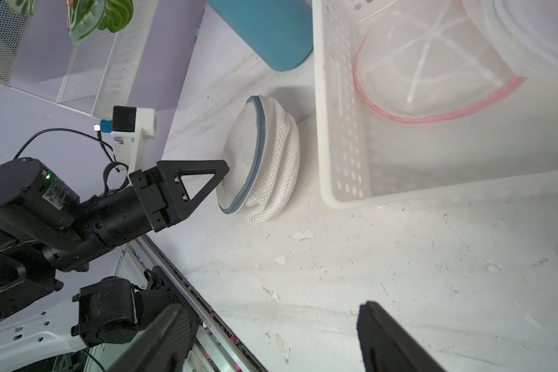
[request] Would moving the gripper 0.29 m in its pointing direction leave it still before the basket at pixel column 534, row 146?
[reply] No
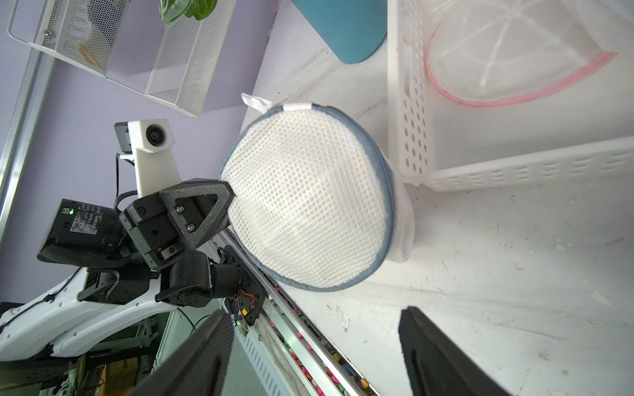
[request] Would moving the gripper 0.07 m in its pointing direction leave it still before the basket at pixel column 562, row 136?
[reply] Yes
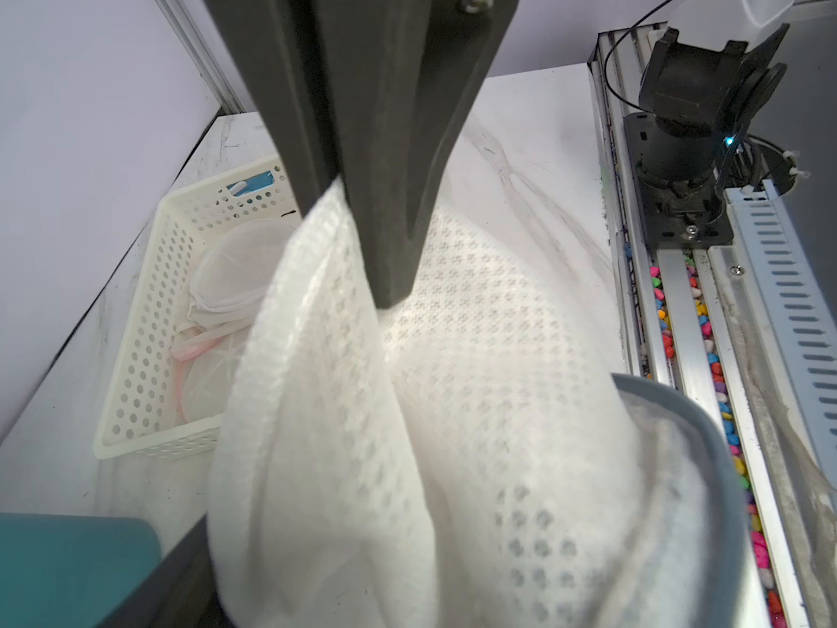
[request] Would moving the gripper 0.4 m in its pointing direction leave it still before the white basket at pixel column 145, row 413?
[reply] No
